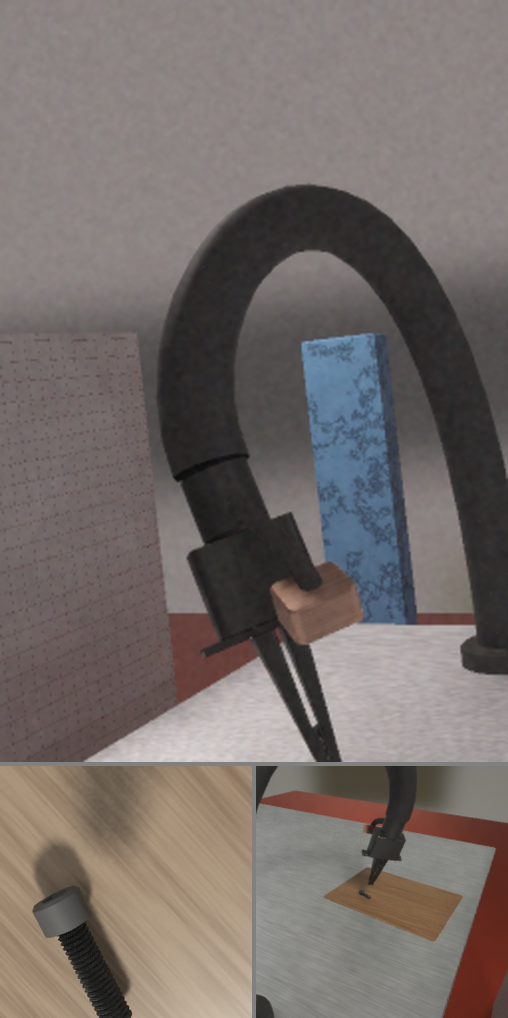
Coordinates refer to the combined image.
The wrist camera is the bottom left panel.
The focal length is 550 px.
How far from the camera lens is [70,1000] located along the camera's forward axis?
0.584 feet

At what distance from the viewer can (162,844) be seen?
0.16 meters

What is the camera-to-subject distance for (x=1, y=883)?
6.71 inches

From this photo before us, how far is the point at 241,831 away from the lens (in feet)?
0.51

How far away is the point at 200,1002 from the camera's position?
0.17m

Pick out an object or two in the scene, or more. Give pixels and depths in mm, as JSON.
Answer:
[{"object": "bolt", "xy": [83, 952], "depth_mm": 160}]

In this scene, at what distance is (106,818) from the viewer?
16.0cm

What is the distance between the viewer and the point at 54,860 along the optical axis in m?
0.17
